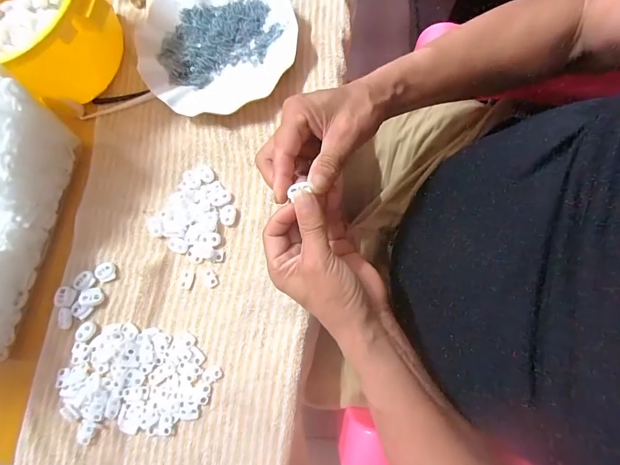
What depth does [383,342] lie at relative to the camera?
0.893 feet

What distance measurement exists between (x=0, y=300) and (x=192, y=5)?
1.263ft

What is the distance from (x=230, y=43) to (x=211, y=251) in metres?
0.248

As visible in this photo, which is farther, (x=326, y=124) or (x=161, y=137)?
(x=161, y=137)

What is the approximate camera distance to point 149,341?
0.344 meters

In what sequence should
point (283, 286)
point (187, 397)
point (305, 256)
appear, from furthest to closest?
point (187, 397)
point (283, 286)
point (305, 256)

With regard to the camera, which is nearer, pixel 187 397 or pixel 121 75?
pixel 187 397

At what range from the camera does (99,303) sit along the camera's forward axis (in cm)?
35.5

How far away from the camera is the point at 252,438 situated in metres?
0.324

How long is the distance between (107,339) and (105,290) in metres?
0.051

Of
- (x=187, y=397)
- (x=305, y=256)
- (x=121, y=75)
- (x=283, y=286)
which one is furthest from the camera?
(x=121, y=75)

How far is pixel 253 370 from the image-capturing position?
0.335 m

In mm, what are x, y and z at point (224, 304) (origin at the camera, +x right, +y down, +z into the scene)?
(-89, 74, 349)

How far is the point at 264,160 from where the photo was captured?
0.997 ft

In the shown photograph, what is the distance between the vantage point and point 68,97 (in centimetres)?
38.2

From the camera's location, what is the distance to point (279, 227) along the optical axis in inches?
11.62

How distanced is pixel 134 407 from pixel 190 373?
0.203 ft

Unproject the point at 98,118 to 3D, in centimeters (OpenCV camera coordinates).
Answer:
(-25.1, -13.5, 40.0)

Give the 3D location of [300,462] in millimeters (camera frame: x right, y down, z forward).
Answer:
(-20, 509, 749)

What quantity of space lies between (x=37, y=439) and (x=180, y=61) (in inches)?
16.91

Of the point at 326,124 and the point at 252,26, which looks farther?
the point at 252,26

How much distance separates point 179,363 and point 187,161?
0.217 meters

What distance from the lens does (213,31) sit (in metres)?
0.399
